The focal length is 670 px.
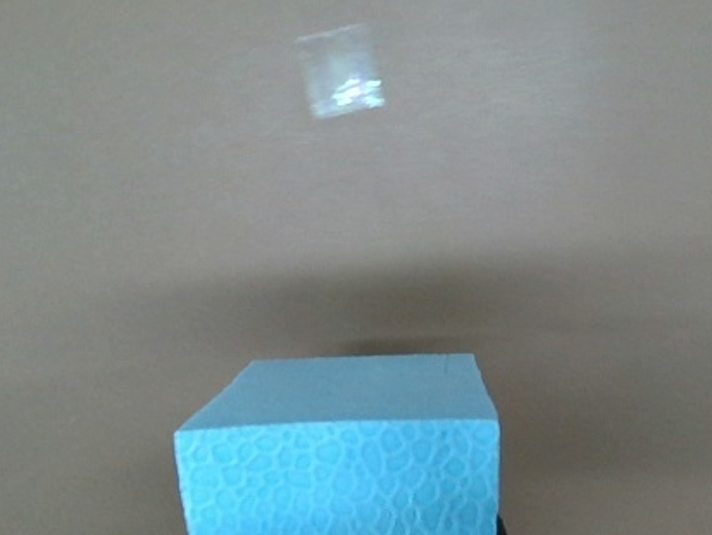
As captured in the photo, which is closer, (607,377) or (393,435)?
(393,435)

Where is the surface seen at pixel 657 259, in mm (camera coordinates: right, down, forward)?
(111, -3, 238)

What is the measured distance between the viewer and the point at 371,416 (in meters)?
0.125

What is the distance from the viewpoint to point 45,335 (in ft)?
0.856

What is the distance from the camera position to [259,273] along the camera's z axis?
25.1 centimetres

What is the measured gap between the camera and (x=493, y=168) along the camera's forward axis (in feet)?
0.784

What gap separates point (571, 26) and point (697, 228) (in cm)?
8.5

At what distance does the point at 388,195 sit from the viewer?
243 mm

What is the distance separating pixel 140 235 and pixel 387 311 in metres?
0.095

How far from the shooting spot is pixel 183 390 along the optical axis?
25.9 centimetres

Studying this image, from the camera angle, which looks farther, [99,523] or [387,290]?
[99,523]

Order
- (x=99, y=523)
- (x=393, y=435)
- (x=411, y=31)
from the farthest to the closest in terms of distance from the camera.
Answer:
1. (x=99, y=523)
2. (x=411, y=31)
3. (x=393, y=435)

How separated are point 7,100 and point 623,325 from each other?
239mm

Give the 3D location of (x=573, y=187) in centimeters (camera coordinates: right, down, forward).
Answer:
(7.9, -2.9, 23.7)

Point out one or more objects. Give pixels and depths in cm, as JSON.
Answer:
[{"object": "sky-blue block", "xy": [342, 477], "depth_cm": 12.4}]

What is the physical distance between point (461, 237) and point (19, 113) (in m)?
0.166

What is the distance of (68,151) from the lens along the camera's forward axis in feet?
0.824

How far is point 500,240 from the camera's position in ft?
0.794
